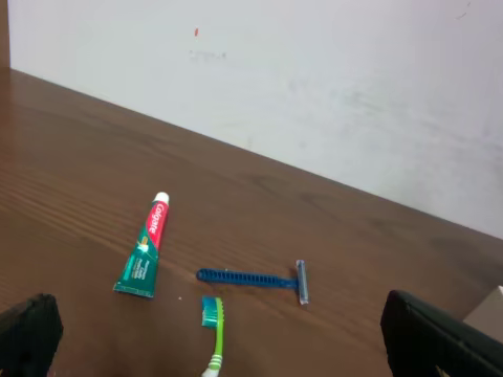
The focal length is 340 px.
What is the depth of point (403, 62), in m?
0.502
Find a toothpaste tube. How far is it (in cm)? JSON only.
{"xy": [134, 283], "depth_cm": 29.6}
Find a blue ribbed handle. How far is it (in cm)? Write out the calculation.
Pixel: (209, 275)
Endpoints: (197, 274), (296, 283)
Size in pixels = √((296 − 197)² + (283 − 274)²) = 99 px
Physical size ≈ 10.5 cm
Distance = focal length × physical size ÷ size in pixels = 340 × 10.5 ÷ 99 = 36.1 cm
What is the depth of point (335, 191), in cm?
57.6
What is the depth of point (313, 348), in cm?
29.8
